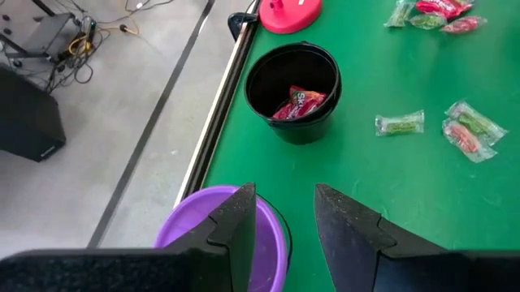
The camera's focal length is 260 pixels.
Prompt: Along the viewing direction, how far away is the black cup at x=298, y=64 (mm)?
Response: 454 mm.

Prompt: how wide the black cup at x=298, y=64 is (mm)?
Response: 144 mm.

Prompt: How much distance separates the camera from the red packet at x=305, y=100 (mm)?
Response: 459 mm.

